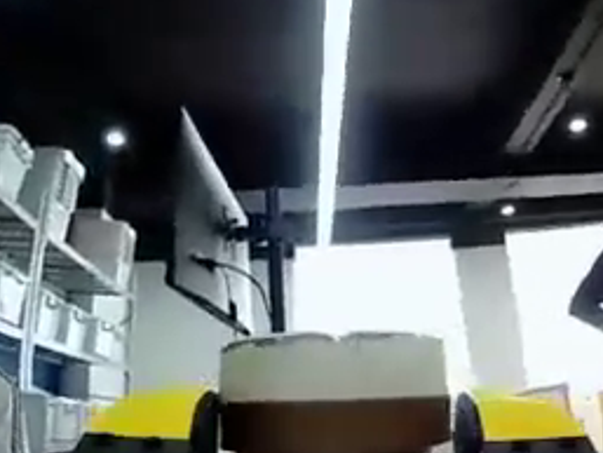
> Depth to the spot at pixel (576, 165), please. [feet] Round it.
14
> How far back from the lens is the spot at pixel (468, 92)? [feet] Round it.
11
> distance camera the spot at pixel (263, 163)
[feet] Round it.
13
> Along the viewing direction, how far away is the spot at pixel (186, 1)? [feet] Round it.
8
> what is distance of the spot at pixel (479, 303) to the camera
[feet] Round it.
16
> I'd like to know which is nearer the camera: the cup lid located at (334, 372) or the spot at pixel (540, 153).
cup lid located at (334, 372)
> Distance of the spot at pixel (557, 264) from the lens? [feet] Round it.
16
